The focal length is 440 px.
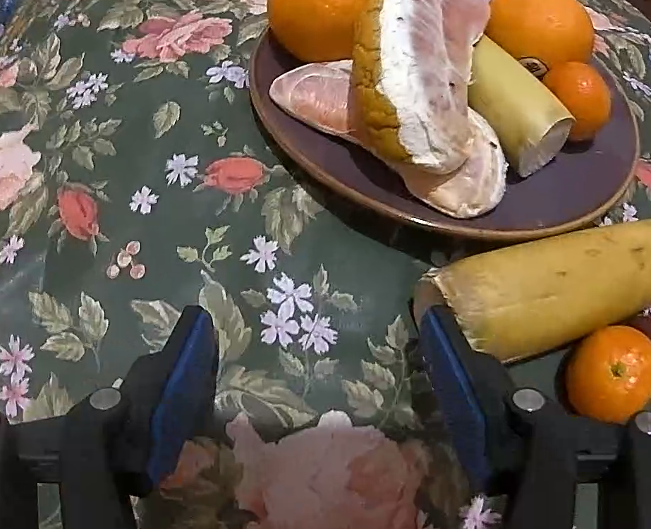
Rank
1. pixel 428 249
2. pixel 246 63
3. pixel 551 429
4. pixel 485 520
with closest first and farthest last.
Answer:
pixel 551 429, pixel 485 520, pixel 428 249, pixel 246 63

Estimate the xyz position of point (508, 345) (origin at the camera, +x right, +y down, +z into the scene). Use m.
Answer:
(0.053, 0.025, 0.117)

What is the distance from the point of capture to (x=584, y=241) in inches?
4.90

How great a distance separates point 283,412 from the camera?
124mm

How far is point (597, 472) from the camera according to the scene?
0.066 meters

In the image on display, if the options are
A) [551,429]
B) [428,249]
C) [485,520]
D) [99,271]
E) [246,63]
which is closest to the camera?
[551,429]

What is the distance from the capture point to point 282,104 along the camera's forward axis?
0.166 meters

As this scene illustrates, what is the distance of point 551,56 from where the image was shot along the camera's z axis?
6.57 inches

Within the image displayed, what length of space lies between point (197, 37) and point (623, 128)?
229 mm

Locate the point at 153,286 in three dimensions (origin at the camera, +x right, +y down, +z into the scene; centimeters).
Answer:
(-5.7, 0.8, 13.6)

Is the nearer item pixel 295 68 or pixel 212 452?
pixel 212 452

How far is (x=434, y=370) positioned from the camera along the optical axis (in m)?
0.104

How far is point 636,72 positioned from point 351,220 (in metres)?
0.251

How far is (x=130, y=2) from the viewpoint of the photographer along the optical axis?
0.204 meters

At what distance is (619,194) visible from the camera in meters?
0.143

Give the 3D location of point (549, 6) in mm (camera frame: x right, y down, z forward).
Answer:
(111, -121, 164)

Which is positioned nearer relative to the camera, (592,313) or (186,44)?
(592,313)

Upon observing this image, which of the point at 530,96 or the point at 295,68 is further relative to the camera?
the point at 295,68

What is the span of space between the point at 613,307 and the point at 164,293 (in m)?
0.148

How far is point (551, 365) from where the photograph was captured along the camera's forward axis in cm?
13.5

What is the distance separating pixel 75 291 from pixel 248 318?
6.0 cm

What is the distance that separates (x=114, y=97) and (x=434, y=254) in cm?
15.4

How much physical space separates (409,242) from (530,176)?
64 mm
